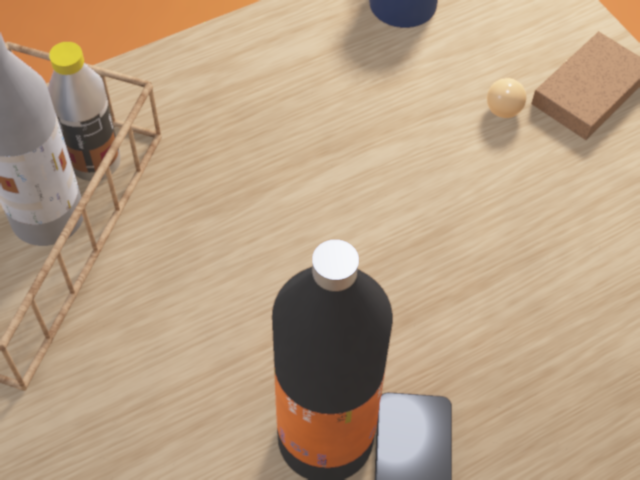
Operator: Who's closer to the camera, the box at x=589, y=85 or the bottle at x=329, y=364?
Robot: The bottle sits closer.
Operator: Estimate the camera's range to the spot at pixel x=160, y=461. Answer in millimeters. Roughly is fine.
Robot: I'd estimate 940 mm.
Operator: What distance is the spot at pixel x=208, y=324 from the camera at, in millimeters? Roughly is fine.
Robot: Roughly 1014 mm from the viewpoint.
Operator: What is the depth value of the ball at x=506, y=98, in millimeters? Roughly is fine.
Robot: I'd estimate 1124 mm.
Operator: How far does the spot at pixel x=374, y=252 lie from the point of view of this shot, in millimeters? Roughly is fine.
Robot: The camera is 1061 mm from the spot at pixel x=374, y=252.
